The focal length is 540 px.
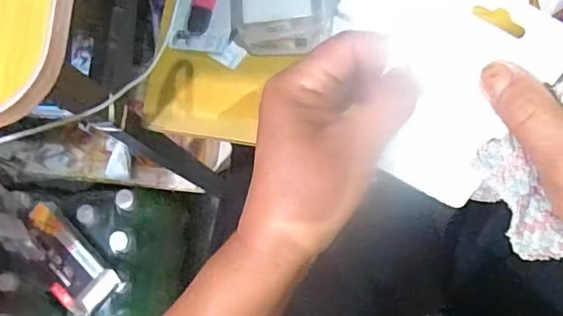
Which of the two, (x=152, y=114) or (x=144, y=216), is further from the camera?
(x=144, y=216)

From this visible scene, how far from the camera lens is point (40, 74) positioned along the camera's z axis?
0.839ft

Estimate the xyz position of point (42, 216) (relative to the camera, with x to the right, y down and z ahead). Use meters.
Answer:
(-0.364, 0.091, 0.818)

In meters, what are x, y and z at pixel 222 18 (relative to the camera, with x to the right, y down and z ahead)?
(-0.057, -0.132, 0.537)

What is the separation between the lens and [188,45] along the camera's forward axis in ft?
1.795

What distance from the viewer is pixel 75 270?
792mm

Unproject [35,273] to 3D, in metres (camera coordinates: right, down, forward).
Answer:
(-0.398, 0.189, 0.860)

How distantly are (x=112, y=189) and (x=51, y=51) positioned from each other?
2.064 ft

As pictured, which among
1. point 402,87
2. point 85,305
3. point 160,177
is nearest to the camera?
point 402,87

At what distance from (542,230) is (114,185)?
725 millimetres

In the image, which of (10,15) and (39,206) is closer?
(10,15)

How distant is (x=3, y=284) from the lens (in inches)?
32.64

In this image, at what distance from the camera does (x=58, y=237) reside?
0.808m

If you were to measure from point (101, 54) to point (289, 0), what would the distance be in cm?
17.7

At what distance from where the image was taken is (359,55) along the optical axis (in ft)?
0.852

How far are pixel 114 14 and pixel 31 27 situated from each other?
271 millimetres

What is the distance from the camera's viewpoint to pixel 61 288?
78.7 cm

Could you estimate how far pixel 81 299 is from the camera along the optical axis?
0.784 metres

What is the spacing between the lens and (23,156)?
0.820 meters

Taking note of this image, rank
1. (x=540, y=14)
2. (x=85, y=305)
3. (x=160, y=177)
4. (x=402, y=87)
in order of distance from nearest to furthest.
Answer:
1. (x=402, y=87)
2. (x=540, y=14)
3. (x=85, y=305)
4. (x=160, y=177)

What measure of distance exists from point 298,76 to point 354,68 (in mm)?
27

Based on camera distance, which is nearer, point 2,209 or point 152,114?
point 152,114
